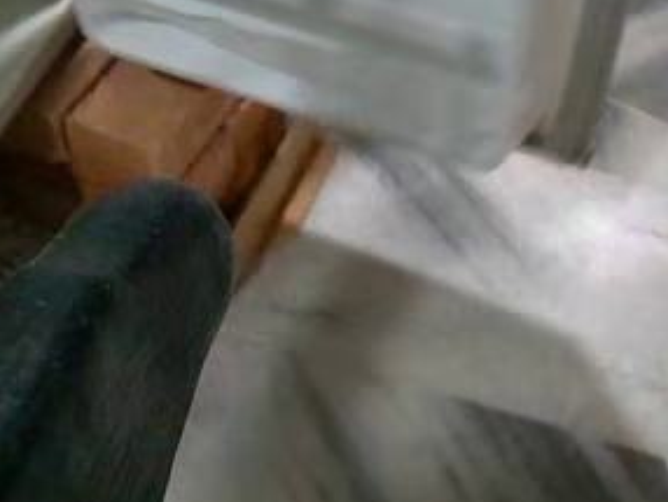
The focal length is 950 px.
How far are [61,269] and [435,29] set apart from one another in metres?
0.508

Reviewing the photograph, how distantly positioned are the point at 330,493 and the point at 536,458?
0.610 ft

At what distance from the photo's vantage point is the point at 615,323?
93.0cm

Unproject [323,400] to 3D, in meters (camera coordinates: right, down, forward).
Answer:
(-0.008, 0.137, 0.895)

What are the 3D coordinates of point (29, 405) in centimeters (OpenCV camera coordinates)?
(-2.0, 1.0, 6.6)

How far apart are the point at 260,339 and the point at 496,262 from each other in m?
0.249

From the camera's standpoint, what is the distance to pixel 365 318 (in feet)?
3.078

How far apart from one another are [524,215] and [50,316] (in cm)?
96.0

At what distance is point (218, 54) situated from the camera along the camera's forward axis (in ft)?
2.312

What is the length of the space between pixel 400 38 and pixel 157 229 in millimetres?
512

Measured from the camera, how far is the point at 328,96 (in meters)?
0.662

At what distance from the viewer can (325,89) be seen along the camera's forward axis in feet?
2.163

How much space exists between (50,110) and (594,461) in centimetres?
56.6

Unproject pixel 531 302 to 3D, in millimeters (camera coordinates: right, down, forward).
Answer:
(198, 51, 944)

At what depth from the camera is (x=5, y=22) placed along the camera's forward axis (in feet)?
2.638

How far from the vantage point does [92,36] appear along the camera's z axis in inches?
30.71

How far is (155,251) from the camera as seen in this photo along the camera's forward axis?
0.087 metres

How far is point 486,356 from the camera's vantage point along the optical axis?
0.915 meters
